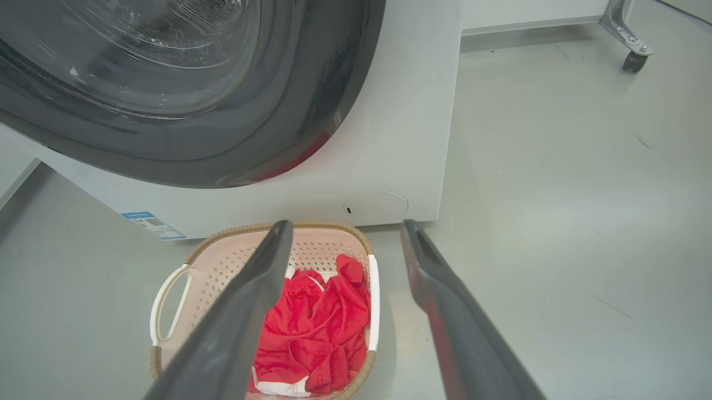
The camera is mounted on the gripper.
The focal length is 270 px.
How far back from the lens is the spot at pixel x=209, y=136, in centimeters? 32.5
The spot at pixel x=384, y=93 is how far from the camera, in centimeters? 30.2
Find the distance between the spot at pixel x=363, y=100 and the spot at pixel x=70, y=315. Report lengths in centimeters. 82.6
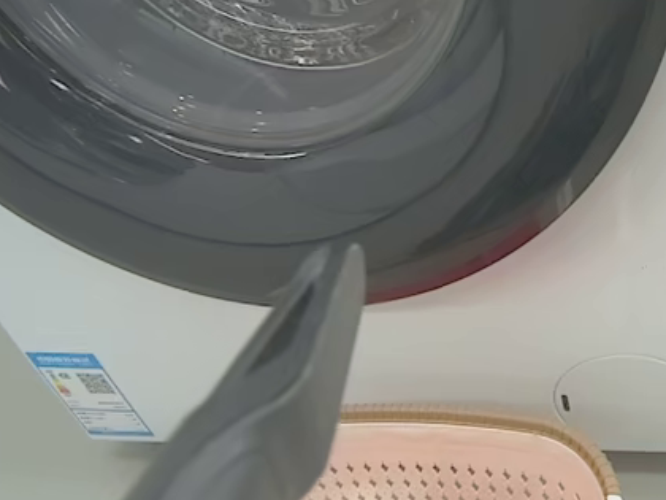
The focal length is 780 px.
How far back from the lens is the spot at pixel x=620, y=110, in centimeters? 37.1
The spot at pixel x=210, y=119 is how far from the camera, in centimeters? 50.2
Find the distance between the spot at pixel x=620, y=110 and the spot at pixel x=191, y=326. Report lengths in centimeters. 37.2
